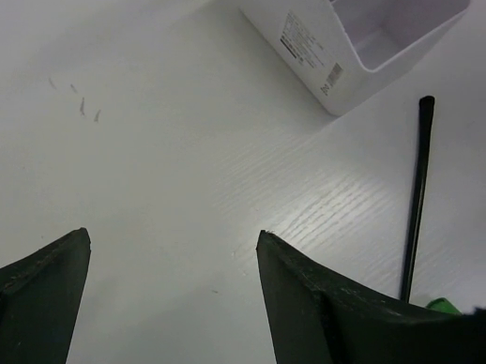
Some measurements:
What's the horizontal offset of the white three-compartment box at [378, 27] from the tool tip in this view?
17.4 cm right
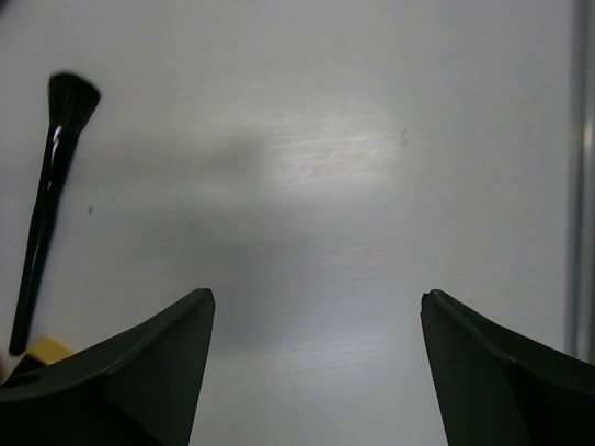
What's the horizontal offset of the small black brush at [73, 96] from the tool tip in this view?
13.6 cm left
